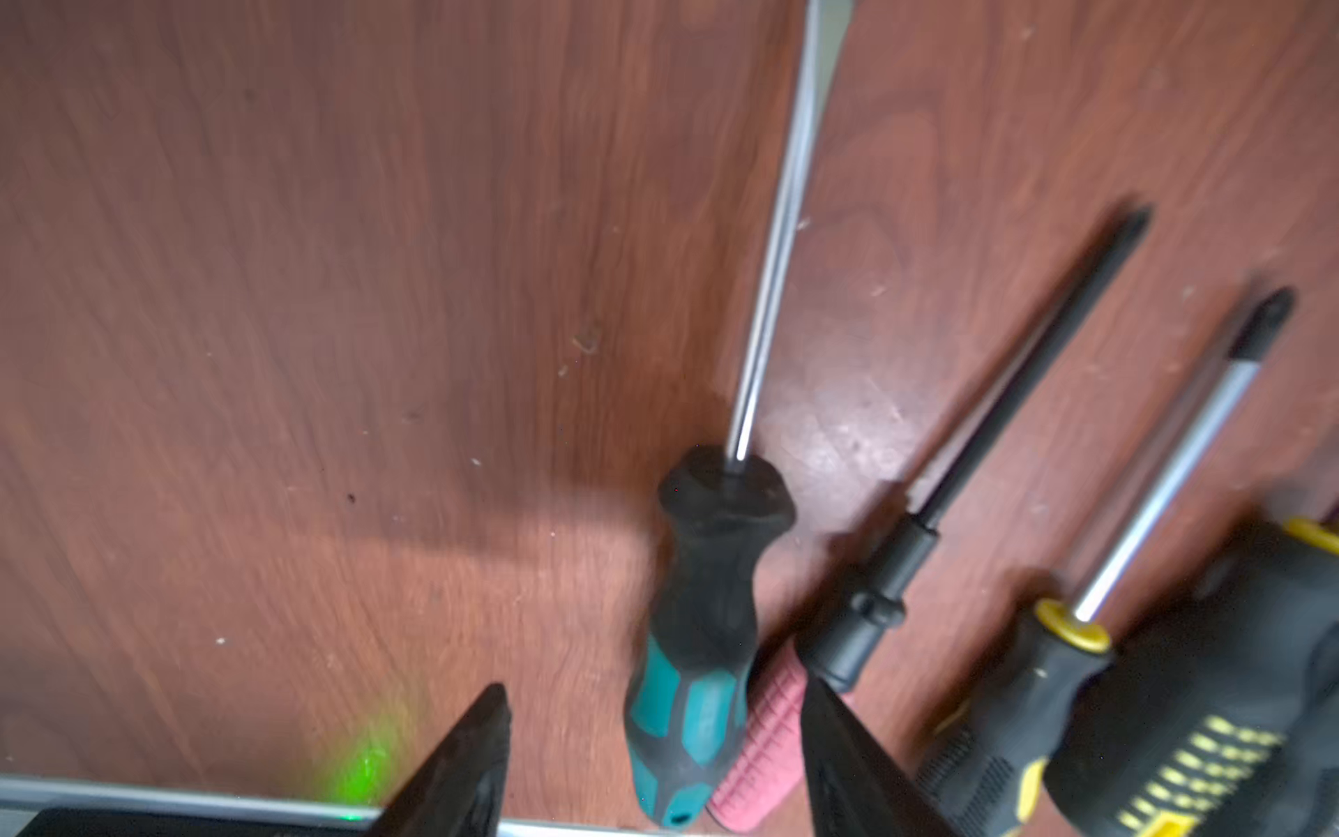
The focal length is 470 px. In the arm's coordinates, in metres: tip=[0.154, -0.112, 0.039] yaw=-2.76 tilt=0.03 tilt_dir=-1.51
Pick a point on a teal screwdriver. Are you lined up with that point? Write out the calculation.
Teal screwdriver: at (687, 696)
Going straight down, the gripper lands at: (661, 663)
Error right in the image ≈ 0.006 m
Error up in the image ≈ -0.006 m
Image right, in the arm's axes = (cos(yaw), sin(yaw)) = (cos(-2.76), sin(-2.76)) = (-0.928, -0.372)
Image up, in the arm's axes = (-sin(yaw), cos(yaw)) = (0.372, -0.928)
Move = error right * image right + error up * image up = 0.006 * (-0.928, -0.372) + (-0.006) * (0.372, -0.928) = (-0.008, 0.003) m
Goal = tip + move = (0.154, -0.112) + (-0.008, 0.003) = (0.146, -0.109) m
Length of the move = sqrt((-0.008)^2 + 0.003^2) = 0.009 m
Lined up (within 0.02 m)? 0.009 < 0.02, so yes
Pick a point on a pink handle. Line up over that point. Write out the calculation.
Pink handle: at (760, 755)
Going straight down, the gripper lands at: (661, 663)
Error right in the image ≈ 0.026 m
Error up in the image ≈ -0.041 m
Image right, in the arm's axes = (cos(yaw), sin(yaw)) = (cos(-2.76), sin(-2.76)) = (-0.928, -0.372)
Image up, in the arm's axes = (-sin(yaw), cos(yaw)) = (0.372, -0.928)
Move = error right * image right + error up * image up = 0.026 * (-0.928, -0.372) + (-0.041) * (0.372, -0.928) = (-0.039, 0.028) m
Goal = tip + move = (0.154, -0.112) + (-0.039, 0.028) = (0.115, -0.084) m
Length of the move = sqrt((-0.039)^2 + 0.028^2) = 0.048 m
Lined up before the move (within 0.02 m)? 0.048 >= 0.02, so no
